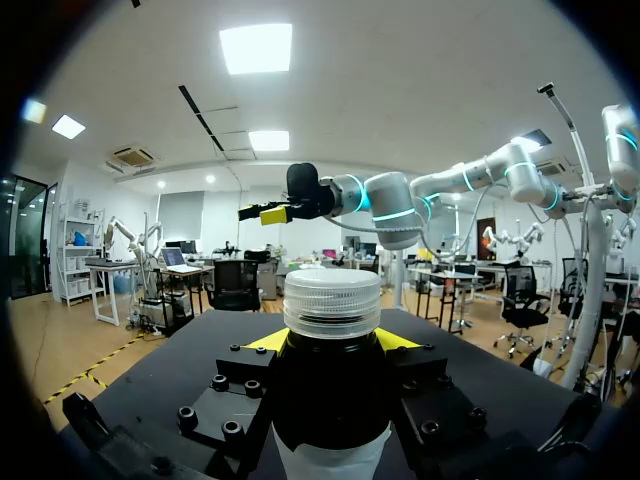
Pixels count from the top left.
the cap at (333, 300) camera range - 0.07 m.
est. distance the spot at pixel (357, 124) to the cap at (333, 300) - 2.65 m.
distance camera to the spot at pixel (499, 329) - 2.02 m.
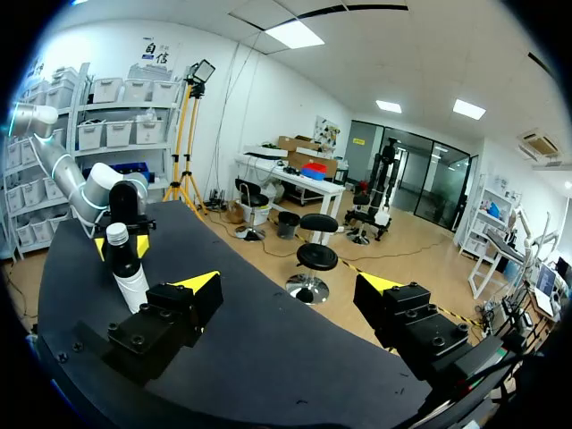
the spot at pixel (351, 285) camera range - 1.64 m.
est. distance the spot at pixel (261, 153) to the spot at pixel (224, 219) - 1.01 m.
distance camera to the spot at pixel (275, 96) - 2.85 m.
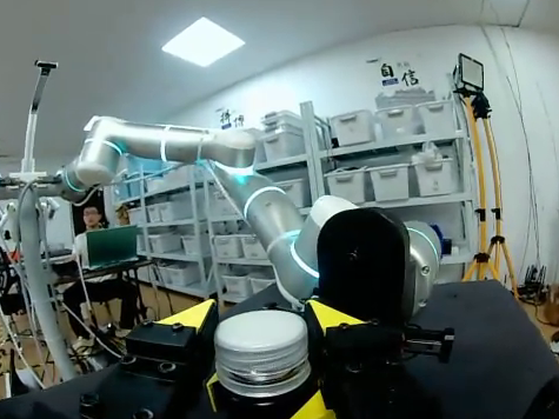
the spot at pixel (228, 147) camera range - 0.59 m.
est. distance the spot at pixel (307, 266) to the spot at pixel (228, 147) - 0.38 m.
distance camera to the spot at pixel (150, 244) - 2.93 m.
